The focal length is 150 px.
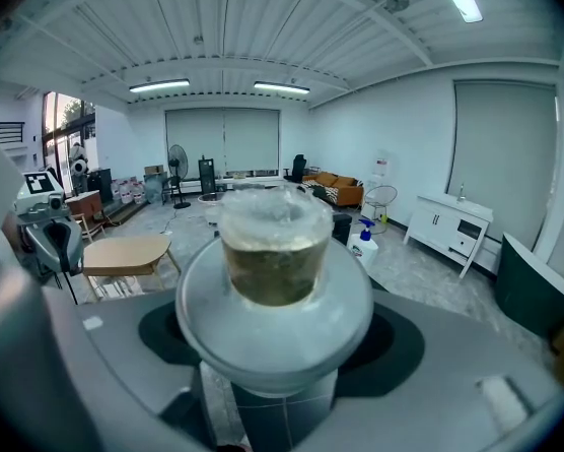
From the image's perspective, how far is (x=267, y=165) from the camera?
16.402 feet

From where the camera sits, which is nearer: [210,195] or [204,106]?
[210,195]

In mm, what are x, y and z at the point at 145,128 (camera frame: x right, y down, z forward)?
(-4093, -2813, 3070)

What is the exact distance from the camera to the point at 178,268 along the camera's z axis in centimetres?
142.4

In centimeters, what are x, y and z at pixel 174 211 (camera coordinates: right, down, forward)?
(-246.9, -28.8, 308.7)

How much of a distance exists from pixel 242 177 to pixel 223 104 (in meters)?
2.385

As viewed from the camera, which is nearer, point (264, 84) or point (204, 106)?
point (264, 84)

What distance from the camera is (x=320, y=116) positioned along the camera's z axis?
4.013m

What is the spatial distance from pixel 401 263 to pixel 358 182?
85.77 inches

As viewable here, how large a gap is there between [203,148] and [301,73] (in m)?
3.493

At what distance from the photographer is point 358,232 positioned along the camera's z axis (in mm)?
2374

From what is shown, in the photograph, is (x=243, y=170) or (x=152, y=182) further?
(x=243, y=170)

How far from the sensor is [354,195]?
10.241 feet

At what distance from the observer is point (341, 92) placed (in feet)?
9.363

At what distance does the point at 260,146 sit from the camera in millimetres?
4638

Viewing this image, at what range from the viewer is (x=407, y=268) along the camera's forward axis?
5.028 ft

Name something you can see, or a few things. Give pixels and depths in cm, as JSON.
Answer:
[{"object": "bottle", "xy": [362, 249], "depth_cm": 42.1}]

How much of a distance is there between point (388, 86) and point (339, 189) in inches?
91.74
